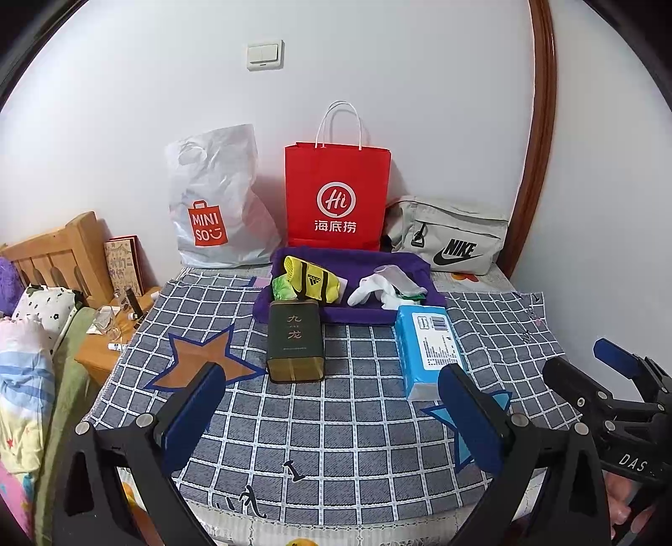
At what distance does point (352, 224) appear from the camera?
58.5cm

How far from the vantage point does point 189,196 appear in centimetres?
44.7

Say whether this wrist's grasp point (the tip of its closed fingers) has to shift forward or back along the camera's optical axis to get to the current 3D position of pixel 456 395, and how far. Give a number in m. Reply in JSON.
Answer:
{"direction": "back", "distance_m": 0.041}

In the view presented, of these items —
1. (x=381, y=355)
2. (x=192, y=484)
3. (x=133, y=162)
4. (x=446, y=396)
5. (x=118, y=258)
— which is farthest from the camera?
(x=118, y=258)

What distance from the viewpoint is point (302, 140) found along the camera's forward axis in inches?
22.27

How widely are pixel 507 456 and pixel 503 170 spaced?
0.844 meters

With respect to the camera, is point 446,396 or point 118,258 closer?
point 446,396

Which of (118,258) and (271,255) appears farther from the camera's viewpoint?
(118,258)

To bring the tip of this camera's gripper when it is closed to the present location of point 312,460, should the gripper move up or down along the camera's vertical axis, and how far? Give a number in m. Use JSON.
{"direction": "down", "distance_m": 0.174}

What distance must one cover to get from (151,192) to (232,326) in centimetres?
54.6

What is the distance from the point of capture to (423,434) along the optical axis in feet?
0.986

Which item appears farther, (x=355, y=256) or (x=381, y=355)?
(x=355, y=256)

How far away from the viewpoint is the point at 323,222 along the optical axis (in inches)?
23.02

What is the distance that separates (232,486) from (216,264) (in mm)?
476

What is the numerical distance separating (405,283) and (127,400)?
555mm

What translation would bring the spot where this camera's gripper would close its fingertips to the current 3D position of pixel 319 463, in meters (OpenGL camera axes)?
(-0.016, -0.178, -0.139)

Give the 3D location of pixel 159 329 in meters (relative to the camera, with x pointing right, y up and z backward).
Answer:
(-0.327, -0.070, -0.406)

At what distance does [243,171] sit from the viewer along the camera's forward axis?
0.447m

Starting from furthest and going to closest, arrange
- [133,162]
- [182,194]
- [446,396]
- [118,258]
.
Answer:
[118,258], [133,162], [182,194], [446,396]

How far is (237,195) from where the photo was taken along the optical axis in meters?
0.459

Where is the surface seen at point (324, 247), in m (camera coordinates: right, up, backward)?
(-0.019, 0.109, -0.622)

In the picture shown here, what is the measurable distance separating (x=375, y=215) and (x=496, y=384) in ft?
1.431

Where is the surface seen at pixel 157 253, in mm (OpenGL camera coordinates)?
(-597, 130, -732)

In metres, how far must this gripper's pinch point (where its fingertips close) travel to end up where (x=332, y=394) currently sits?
0.250

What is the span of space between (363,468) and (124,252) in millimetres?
924

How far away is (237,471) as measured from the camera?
0.245 meters

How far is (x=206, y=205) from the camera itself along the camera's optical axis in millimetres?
454
